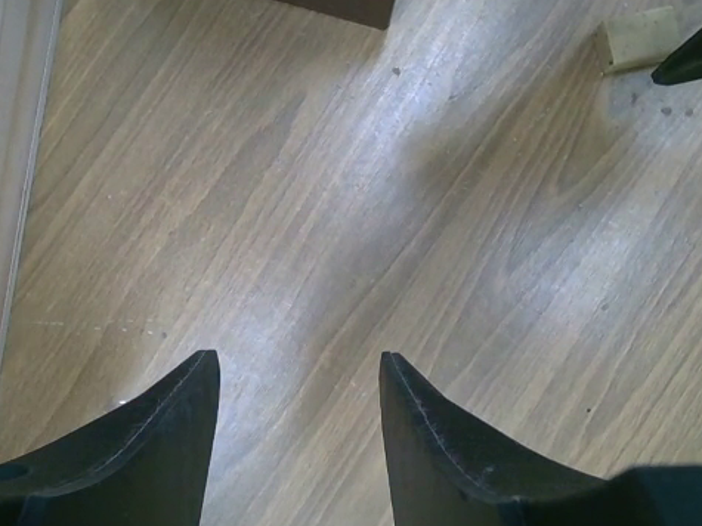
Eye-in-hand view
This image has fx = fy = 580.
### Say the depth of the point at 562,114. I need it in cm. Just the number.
28.6

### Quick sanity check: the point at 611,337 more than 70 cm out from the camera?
No

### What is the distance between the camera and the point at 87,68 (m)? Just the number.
0.284

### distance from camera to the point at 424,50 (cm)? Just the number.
28.7

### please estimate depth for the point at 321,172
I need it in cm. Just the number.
28.1

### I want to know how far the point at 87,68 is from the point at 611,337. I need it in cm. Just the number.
28.6

